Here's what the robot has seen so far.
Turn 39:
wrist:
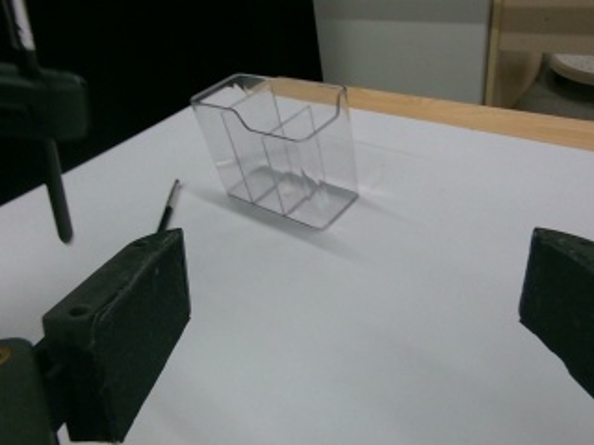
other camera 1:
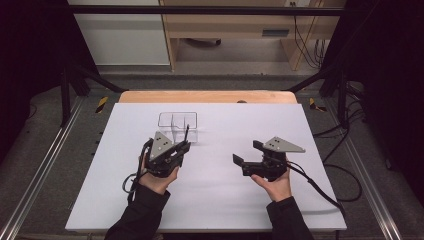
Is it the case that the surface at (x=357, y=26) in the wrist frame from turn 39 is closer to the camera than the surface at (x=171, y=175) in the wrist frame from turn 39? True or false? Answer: False.
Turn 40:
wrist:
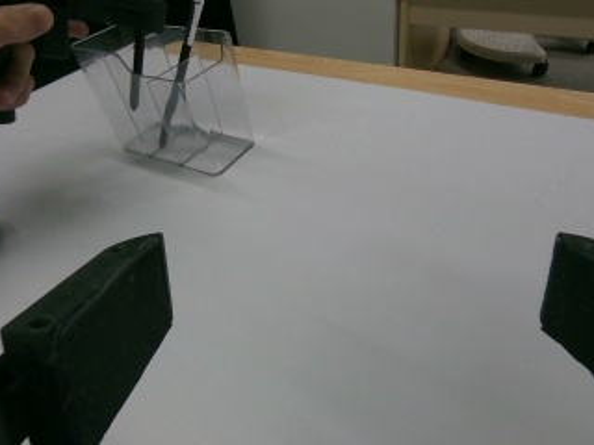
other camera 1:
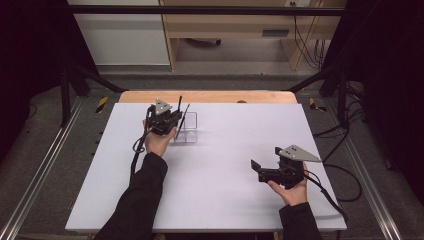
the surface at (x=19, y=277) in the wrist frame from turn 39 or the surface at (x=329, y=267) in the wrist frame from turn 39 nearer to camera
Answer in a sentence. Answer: In the comparison between the surface at (x=19, y=277) in the wrist frame from turn 39 and the surface at (x=329, y=267) in the wrist frame from turn 39, the closer to the camera is the surface at (x=329, y=267) in the wrist frame from turn 39.
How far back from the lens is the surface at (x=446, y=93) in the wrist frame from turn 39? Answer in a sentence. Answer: Measured from the camera, the surface at (x=446, y=93) in the wrist frame from turn 39 is 149.2 centimeters away.
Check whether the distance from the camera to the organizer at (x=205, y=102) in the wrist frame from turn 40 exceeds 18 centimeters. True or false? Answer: True.
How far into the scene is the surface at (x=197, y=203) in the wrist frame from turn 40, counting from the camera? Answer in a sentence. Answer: The camera sees the surface at (x=197, y=203) in the wrist frame from turn 40 at a depth of 32.8 centimeters.
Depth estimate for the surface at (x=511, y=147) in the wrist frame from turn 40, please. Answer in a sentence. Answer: The distance from the camera to the surface at (x=511, y=147) in the wrist frame from turn 40 comes out to 32.7 centimeters.
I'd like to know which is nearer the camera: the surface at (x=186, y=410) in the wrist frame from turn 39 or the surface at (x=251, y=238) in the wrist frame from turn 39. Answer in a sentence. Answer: In the depth comparison of the surface at (x=186, y=410) in the wrist frame from turn 39 and the surface at (x=251, y=238) in the wrist frame from turn 39, the closer one is the surface at (x=186, y=410) in the wrist frame from turn 39.
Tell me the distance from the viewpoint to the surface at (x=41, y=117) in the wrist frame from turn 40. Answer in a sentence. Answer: The camera is separated from the surface at (x=41, y=117) in the wrist frame from turn 40 by 48.4 centimeters.
